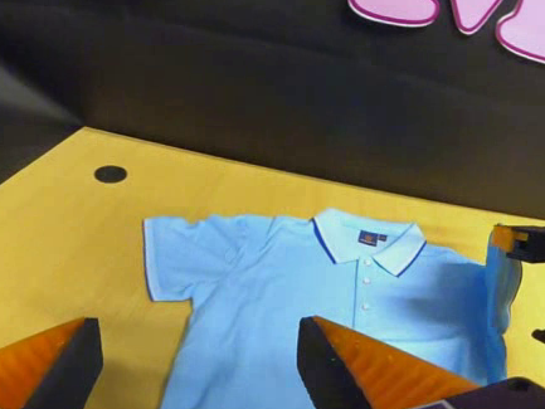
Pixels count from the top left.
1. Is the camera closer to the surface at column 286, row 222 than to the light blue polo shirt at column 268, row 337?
No
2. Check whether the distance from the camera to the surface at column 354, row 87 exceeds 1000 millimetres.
No
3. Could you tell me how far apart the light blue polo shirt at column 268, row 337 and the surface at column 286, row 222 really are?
Approx. 20 centimetres
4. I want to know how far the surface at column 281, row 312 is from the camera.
Approx. 41 centimetres
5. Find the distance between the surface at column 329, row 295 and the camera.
Approx. 44 centimetres
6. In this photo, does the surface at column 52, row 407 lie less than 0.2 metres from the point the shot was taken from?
Yes
